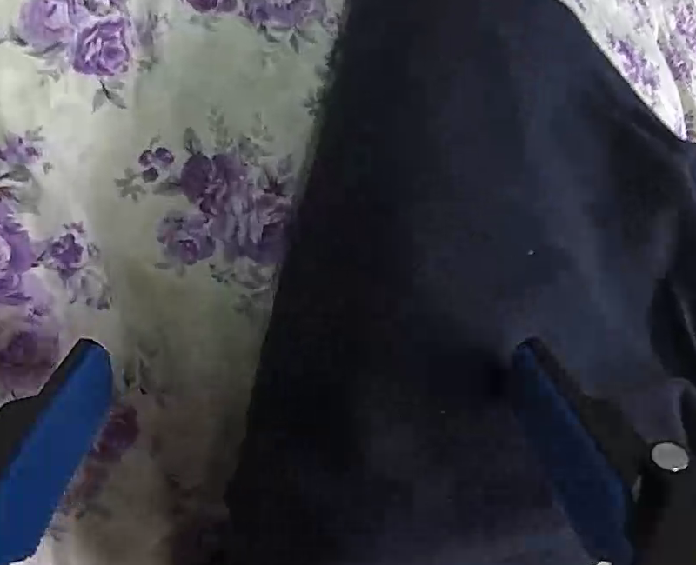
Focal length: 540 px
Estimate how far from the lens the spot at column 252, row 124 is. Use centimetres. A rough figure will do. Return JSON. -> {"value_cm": 16}
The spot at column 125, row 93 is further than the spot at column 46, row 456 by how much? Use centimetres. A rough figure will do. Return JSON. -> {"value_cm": 6}
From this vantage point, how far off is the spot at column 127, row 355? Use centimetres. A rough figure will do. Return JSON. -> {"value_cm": 13}
